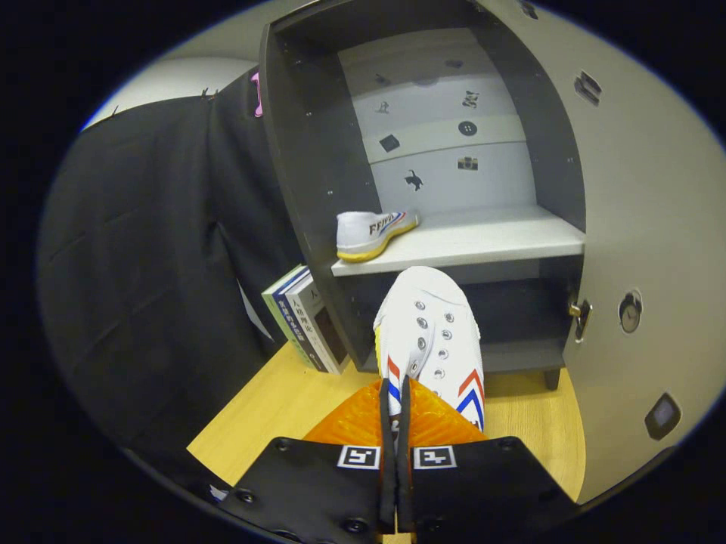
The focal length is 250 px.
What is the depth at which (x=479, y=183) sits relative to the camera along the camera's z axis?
431 mm

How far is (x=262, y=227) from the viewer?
78.2cm

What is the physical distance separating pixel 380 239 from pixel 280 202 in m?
0.54

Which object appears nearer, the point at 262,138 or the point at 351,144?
the point at 351,144

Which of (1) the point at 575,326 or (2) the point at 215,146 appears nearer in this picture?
(1) the point at 575,326

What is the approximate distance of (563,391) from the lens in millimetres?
272

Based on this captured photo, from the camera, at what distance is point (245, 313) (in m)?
0.87

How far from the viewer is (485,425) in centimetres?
28.6

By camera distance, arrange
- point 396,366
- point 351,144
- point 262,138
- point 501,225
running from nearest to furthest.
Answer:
point 396,366 < point 501,225 < point 351,144 < point 262,138

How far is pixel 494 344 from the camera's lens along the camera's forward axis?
0.33 metres

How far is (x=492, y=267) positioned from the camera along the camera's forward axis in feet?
1.65

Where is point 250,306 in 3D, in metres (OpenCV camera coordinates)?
(-0.451, 0.149, 0.909)

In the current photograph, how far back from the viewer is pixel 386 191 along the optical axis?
0.51 metres

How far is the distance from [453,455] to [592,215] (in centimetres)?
26.2

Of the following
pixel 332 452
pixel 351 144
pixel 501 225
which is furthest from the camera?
pixel 351 144

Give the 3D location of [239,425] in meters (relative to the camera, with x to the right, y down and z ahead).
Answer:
(-0.311, 0.399, 0.415)

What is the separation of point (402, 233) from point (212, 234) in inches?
30.30

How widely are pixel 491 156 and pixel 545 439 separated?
595 millimetres

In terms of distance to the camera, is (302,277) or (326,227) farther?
(302,277)

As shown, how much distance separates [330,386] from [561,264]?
53.0 cm

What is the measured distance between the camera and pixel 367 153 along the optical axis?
1.576 feet

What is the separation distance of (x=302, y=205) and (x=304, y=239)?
0.05m

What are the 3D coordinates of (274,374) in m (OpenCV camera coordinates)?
(-0.242, 0.301, 0.573)
